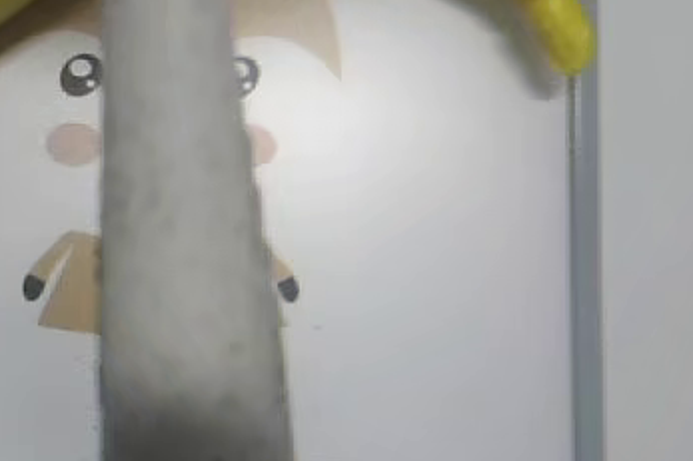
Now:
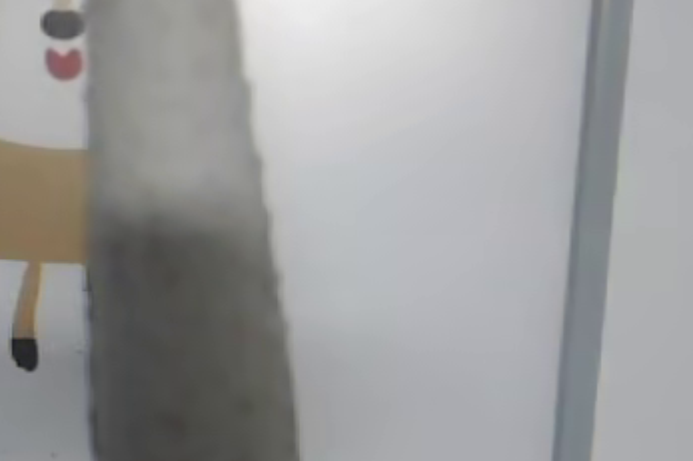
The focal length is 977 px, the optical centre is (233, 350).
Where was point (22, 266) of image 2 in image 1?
hidden
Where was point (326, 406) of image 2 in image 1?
[380, 450]
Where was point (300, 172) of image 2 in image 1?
[351, 258]
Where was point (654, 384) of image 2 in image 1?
[650, 425]
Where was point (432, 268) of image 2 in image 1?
[461, 333]
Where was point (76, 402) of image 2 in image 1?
hidden
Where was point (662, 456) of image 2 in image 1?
out of view
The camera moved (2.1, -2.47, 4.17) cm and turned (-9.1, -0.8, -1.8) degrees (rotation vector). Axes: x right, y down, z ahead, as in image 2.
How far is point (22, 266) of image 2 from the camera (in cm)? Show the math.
Same point in image 1: hidden, so can't triangulate
Depth by eye ≈ 20.2 cm
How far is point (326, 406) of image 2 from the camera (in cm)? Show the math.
Same point in image 1: (380, 450)
Lens distortion: small
With the camera's turn undone = (380, 450) rotated by (9.1, 0.8, 1.8) degrees = (393, 299)
Parallax in y = 299 - 406 = -107 px
Pixels from centre = 299 - 350 = -51 px
Depth = (focal length * move down - pixels from centre * move ahead) / parallax = (977 * (-2.47) - (-51) * 4.17) / (-107) = (-2413.19 - (-212.67)) / (-107) = -2200.52 / (-107) = 20.6 cm
